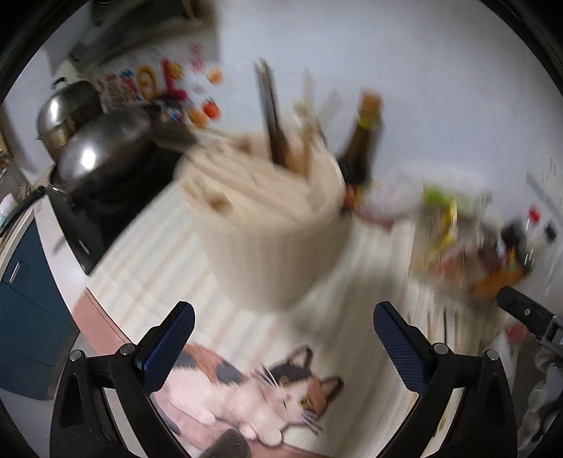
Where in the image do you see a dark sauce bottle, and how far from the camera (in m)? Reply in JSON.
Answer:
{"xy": [362, 141], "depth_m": 0.304}

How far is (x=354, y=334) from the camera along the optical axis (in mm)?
294

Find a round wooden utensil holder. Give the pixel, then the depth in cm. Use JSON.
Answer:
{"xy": [271, 226], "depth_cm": 14.7}

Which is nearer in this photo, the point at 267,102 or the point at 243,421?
the point at 267,102

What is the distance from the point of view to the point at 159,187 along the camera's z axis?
1.447ft

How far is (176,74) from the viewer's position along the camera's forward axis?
0.389 metres

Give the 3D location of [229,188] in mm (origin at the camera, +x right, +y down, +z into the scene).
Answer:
(-43, -40, 165)

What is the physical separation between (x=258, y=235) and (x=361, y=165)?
0.268 m

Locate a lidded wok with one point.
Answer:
(106,141)

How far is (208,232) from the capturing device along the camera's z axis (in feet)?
0.572

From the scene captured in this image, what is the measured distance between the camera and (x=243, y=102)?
402 millimetres

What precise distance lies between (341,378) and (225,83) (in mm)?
599

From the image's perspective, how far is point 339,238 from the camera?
0.391 m

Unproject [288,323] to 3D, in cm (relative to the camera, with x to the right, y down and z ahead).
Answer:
(0.8, 12.4, 30.1)

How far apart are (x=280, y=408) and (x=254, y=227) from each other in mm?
254

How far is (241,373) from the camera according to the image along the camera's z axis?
253mm

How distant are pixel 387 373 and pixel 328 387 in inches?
3.86

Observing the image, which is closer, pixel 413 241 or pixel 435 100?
pixel 435 100

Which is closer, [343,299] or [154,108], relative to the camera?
[343,299]

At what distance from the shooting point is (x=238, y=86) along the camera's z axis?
0.371 m
